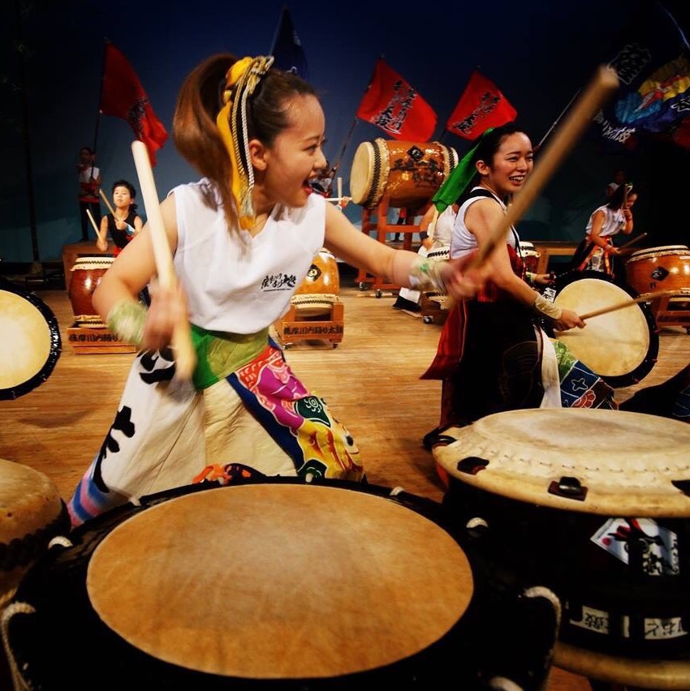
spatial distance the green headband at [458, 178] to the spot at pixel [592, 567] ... 1.3 m.
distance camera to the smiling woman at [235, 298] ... 1.7 m.
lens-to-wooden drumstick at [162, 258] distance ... 1.5 m.
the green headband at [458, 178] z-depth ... 2.4 m.
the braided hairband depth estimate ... 1.7 m.
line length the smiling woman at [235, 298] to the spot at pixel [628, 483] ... 0.8 m.
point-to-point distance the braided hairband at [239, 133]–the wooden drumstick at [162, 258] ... 0.3 m.
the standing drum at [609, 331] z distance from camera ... 2.7 m.
